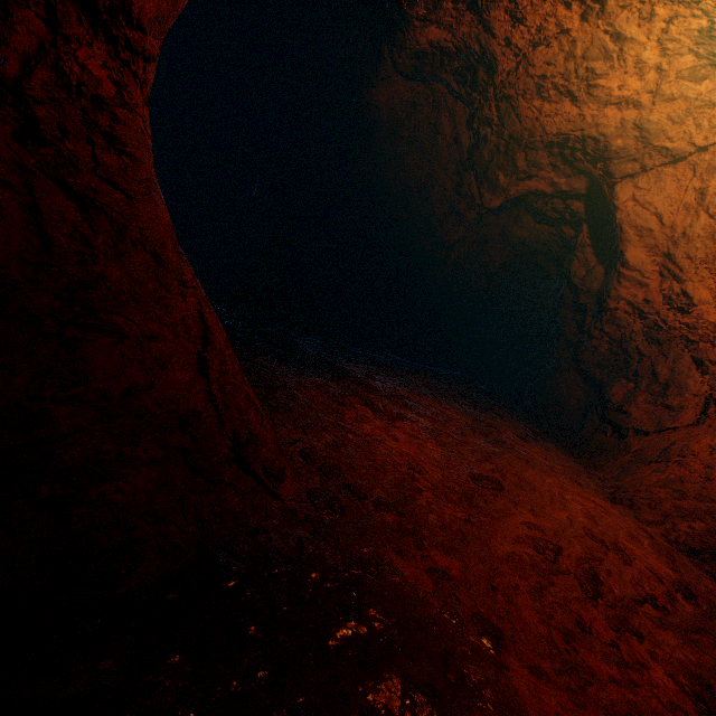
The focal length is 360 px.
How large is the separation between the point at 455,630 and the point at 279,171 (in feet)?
22.9

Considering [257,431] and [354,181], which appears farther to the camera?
[354,181]

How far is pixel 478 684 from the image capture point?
1119mm

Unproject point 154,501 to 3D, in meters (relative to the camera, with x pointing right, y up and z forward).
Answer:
(-0.64, -0.45, 1.13)

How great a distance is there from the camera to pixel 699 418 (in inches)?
150

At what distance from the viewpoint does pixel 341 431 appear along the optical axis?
8.41 feet

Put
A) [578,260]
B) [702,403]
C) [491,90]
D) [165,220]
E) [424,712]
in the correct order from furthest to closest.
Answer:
[578,260] → [491,90] → [702,403] → [165,220] → [424,712]

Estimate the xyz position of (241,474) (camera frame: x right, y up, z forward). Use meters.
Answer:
(-0.48, -0.48, 1.46)

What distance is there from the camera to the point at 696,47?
369 cm

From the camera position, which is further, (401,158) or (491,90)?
(401,158)

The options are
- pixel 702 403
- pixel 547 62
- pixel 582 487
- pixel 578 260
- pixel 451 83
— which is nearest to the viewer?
pixel 582 487

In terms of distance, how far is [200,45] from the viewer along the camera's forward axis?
5836 millimetres

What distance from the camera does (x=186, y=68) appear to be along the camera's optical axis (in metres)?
5.97

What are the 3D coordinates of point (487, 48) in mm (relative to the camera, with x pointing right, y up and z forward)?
(1707, 4087, 4730)

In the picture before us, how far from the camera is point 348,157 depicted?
6.45 m

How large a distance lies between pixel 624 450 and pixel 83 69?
5483 mm

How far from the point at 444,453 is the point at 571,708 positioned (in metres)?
1.83

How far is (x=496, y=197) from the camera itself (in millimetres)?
6109

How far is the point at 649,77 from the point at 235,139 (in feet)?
19.9

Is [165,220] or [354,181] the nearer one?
[165,220]

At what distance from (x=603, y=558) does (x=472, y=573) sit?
1.06 m

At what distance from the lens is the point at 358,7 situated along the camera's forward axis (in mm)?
5160

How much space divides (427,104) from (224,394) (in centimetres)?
625
